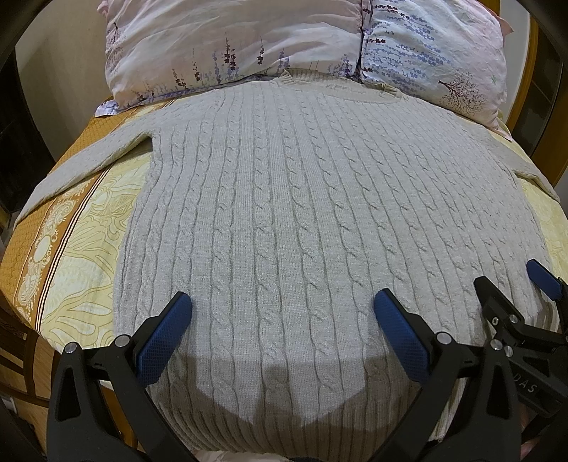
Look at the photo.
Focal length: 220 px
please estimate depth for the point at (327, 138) 20.1 cm
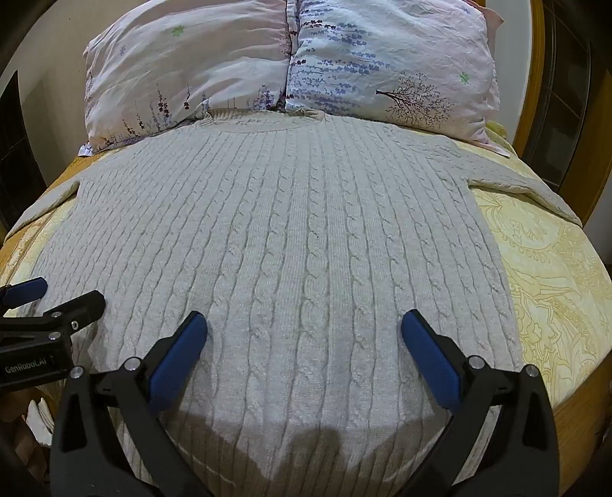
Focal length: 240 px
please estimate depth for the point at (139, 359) 6.1 cm
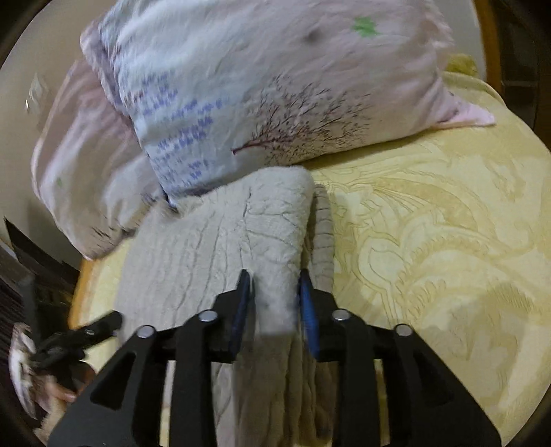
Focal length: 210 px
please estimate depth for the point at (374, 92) 14.4 cm
